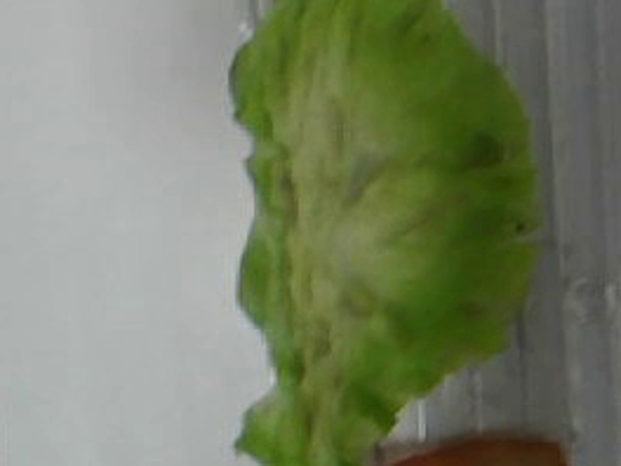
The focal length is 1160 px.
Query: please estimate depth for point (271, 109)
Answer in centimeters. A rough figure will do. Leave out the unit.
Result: 19
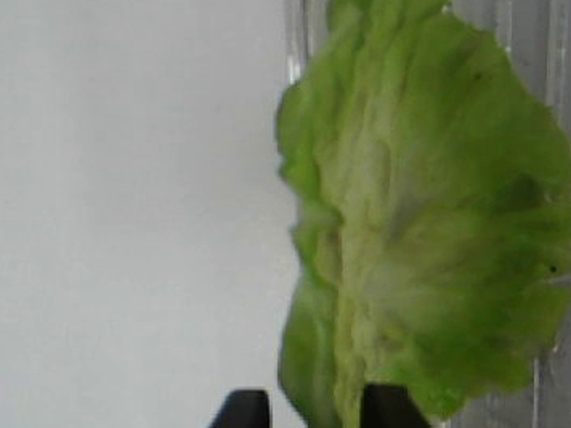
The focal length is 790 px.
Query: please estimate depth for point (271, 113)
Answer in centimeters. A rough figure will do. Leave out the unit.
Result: 18
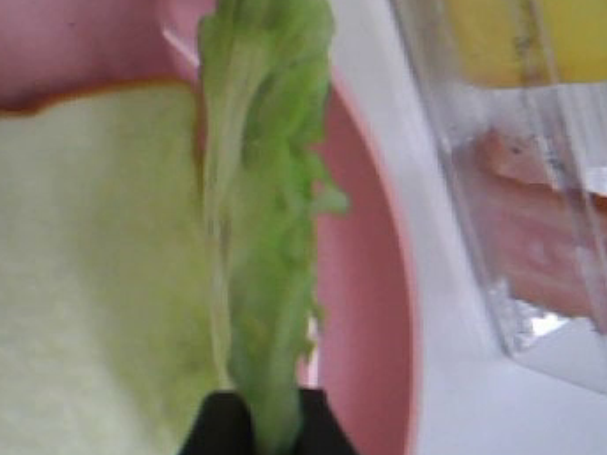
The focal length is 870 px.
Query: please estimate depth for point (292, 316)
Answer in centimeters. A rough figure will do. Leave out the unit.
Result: 11
